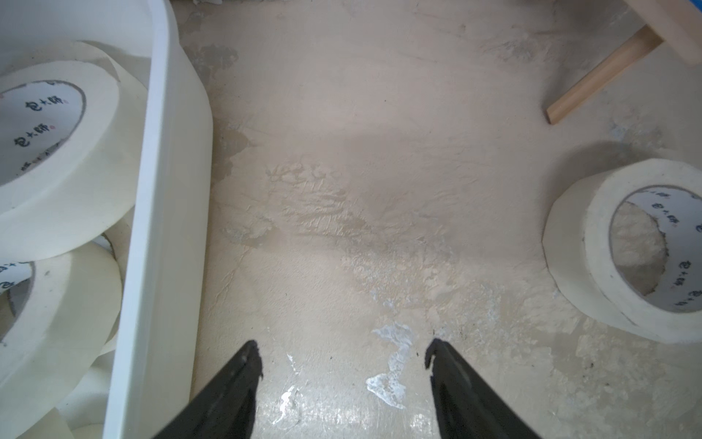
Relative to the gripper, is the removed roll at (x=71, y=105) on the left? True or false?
true

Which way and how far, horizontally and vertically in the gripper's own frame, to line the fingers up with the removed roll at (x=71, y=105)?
16.5 centimetres left, 7.8 centimetres up

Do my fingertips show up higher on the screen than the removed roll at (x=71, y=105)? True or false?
false

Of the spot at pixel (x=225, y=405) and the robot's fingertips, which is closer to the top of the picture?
the robot's fingertips

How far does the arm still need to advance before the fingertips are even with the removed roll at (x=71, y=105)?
9.4 centimetres

